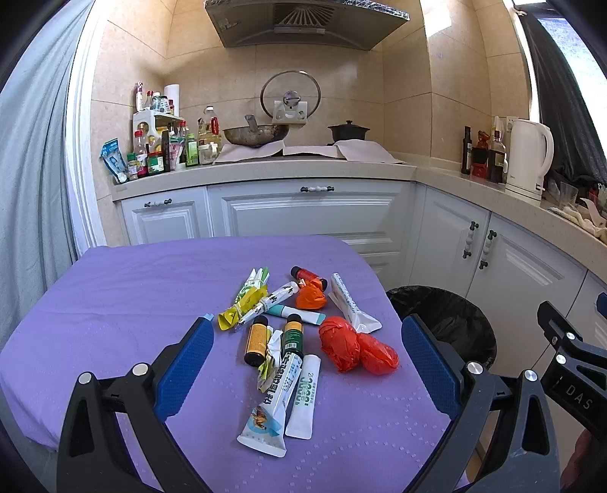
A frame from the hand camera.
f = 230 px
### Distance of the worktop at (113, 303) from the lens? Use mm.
That's 309 mm.

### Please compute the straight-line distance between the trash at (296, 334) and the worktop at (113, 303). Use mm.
Estimated: 344 mm.

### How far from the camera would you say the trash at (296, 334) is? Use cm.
Its depth is about 25.9 cm.

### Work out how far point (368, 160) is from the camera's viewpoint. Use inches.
Its depth is about 32.2 in.

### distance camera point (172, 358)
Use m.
Roughly 0.072 m from the viewpoint.

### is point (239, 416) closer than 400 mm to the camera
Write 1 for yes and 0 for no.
1

